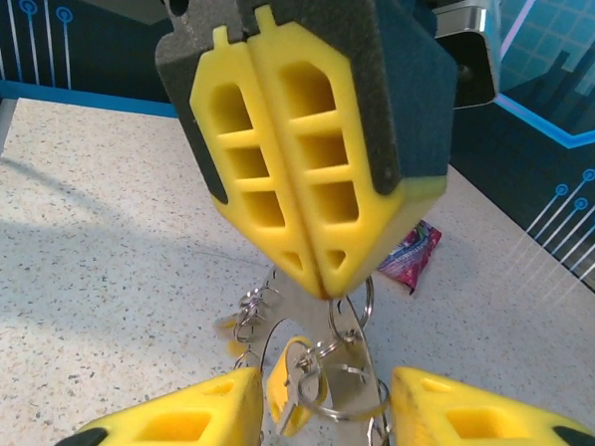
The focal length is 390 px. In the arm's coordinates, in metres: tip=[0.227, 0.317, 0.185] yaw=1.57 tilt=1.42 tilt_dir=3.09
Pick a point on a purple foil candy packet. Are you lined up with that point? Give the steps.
Purple foil candy packet: pixel (404, 266)
Spot straight below the gripper: below the image
Gap right in the image ≈ 0.142 m
Gap up in the image ≈ 0.271 m
Image right, in the arm's axes = (cos(yaw), sin(yaw)) = (cos(1.57), sin(1.57)) = (0.001, 1.000)
Image up, in the arm's axes = (-sin(yaw), cos(yaw)) = (-1.000, 0.001)
Move = gap right * image right + gap up * image up = 0.142 * (0.001, 1.000) + 0.271 * (-1.000, 0.001) = (-0.271, 0.142) m
New position = tip + move = (0.227, 0.317) + (-0.271, 0.142) = (-0.044, 0.459) m
Distance to move = sqrt((-0.271)^2 + 0.142^2) = 0.306 m
Lined up (within 0.02 m)? 0.306 >= 0.02, so no
